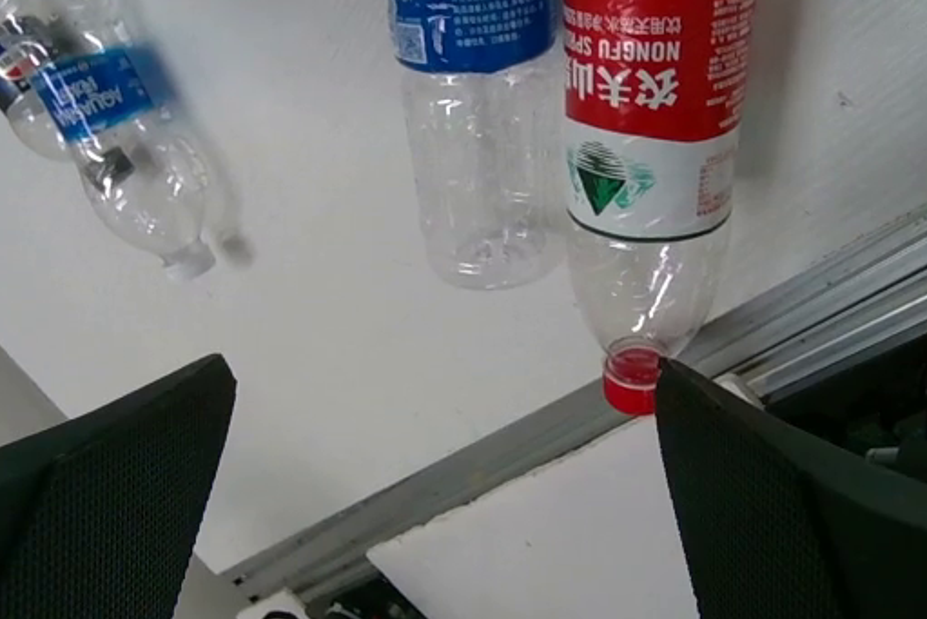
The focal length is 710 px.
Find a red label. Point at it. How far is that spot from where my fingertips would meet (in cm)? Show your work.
Where the fingertips would meet: at (442, 364), depth ≈ 14.9 cm
Red label: at (655, 42), depth ≈ 21.6 cm
Ahead = object depth - fingertip depth = 21.6 - 14.9 = 6.7 cm
Right of the fingertips ≈ 6.2 cm
Down from the fingertips ≈ -9.1 cm
Straight-line distance = √(ahead² + right² + down²) = √(6.7² + 6.2² + (-9.1)²) = 12.9 cm
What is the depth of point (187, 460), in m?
0.126
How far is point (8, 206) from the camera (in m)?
0.642
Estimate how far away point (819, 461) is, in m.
0.088
